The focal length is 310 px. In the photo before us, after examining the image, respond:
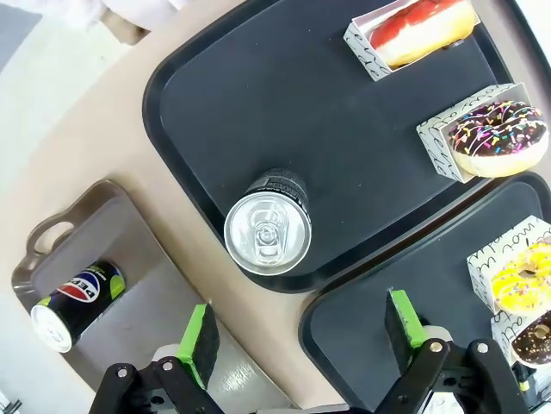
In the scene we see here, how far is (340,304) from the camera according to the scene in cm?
31.9

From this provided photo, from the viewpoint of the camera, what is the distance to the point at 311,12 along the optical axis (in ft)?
0.799

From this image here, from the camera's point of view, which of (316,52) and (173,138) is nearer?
(316,52)

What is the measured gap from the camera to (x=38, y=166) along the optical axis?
30.3cm

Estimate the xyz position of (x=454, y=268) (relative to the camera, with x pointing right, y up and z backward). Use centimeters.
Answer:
(19.6, -6.3, -30.1)

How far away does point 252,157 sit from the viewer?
0.285 m

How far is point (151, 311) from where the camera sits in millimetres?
340

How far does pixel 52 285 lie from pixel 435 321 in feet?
1.633

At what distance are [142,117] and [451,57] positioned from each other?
1.005 feet

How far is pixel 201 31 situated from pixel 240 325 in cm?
30.9

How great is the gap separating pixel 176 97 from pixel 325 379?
0.367 m

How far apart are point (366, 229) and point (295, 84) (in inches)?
5.99

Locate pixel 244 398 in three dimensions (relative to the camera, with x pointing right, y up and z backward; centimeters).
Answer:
(-4.2, -25.2, -37.0)

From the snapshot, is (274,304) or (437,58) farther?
(274,304)

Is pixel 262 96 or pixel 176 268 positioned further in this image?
pixel 176 268

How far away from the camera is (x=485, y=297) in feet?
0.898

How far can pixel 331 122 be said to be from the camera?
271 mm

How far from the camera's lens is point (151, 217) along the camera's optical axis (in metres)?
0.309

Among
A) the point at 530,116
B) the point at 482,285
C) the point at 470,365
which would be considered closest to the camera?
the point at 470,365

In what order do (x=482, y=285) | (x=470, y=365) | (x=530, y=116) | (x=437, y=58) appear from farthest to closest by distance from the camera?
1. (x=482, y=285)
2. (x=437, y=58)
3. (x=530, y=116)
4. (x=470, y=365)

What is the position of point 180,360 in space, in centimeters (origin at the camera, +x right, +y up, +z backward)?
(-3.2, -5.1, -9.5)

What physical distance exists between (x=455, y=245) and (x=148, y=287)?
343 mm

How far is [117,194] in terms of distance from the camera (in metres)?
0.300
